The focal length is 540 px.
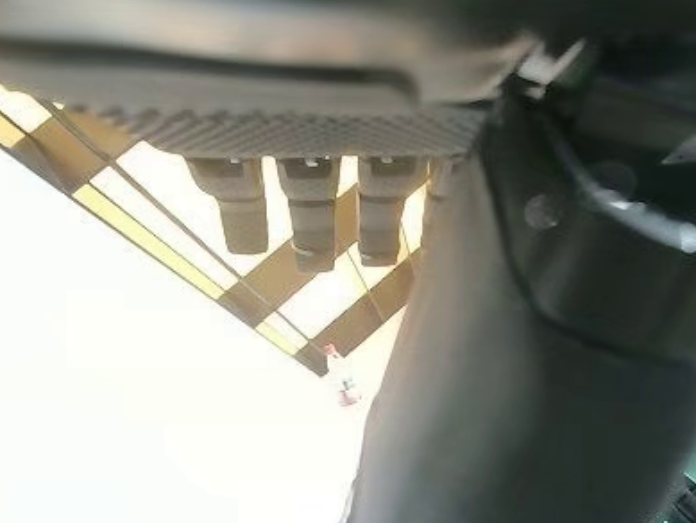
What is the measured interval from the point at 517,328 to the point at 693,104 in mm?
26

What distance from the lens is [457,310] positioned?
0.059 m

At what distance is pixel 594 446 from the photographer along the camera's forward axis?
0.178 ft

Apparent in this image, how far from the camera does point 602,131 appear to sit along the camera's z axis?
0.052 metres

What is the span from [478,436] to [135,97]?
0.052m

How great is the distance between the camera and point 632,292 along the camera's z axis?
47mm

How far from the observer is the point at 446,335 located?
61 millimetres

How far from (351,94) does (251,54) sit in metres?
0.010

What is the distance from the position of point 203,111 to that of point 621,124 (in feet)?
0.142

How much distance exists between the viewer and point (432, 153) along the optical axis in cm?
7.3

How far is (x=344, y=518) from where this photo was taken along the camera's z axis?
8.7cm

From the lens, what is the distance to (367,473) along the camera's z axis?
77mm

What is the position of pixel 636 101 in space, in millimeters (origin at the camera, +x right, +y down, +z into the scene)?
(27, -15, 50)

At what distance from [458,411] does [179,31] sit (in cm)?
4.7

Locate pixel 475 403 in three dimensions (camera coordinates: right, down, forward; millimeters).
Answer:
(14, 16, 58)

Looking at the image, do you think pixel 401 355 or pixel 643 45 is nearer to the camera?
pixel 643 45

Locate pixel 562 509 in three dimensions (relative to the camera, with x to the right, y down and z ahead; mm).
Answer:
(24, 28, 59)

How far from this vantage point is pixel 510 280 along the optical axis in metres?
0.053
